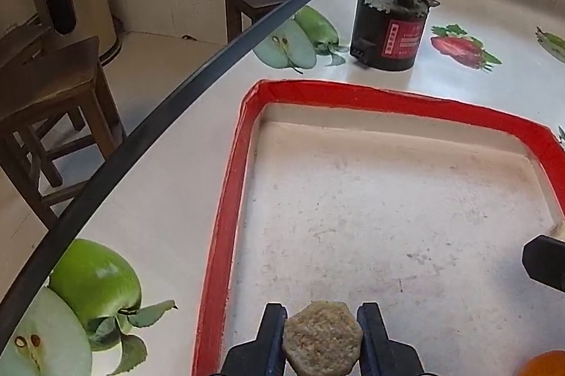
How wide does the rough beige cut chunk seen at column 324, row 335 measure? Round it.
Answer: Approximately 2 cm
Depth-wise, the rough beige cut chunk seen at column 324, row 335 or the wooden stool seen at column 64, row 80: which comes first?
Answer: The rough beige cut chunk
